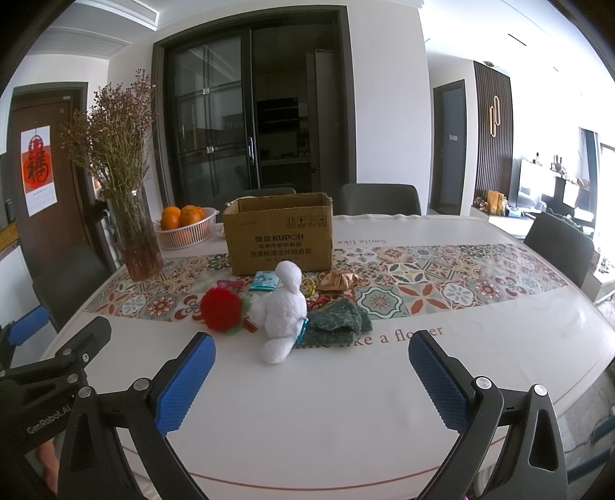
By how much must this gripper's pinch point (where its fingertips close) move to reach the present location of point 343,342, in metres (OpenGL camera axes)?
(0.047, -0.079, -0.208)

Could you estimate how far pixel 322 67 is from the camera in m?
1.392

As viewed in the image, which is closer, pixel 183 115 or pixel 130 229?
pixel 130 229

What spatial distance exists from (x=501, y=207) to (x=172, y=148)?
11.381 feet

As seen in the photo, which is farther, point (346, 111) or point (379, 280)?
point (346, 111)

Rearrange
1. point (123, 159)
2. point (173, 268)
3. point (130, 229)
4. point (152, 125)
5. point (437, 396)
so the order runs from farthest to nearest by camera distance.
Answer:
point (152, 125) > point (173, 268) > point (130, 229) > point (123, 159) > point (437, 396)

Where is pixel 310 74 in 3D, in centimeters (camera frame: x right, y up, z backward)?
(-0.3, 150.3, -143.1)

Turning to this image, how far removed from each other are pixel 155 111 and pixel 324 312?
202.0 centimetres

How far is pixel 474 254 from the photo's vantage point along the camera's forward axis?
58.4 centimetres

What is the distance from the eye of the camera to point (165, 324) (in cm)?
39.5

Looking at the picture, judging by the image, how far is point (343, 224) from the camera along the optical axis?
82.9cm

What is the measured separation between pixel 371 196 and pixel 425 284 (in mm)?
581

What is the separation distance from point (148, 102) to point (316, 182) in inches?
61.76

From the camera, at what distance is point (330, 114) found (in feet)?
5.189

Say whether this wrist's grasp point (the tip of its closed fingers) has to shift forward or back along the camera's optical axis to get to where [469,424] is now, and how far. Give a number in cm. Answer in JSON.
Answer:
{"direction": "back", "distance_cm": 8.2}

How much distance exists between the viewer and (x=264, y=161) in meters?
3.292

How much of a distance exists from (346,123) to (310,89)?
1.462 ft

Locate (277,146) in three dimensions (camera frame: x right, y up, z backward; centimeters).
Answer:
(-51.1, 178.7, -324.7)

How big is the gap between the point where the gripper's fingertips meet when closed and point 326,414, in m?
0.190

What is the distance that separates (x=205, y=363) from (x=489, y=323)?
1.524 feet

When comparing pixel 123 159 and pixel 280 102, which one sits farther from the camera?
pixel 280 102

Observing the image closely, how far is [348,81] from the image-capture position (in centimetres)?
126.6

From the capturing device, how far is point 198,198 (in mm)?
1788

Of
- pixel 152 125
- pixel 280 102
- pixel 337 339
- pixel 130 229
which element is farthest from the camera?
pixel 280 102

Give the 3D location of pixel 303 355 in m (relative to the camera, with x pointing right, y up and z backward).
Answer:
(-0.011, -0.135, -0.337)

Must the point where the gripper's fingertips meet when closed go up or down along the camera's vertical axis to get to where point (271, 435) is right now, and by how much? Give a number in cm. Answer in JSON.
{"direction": "down", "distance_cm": 16.4}

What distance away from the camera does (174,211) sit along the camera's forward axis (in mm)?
793
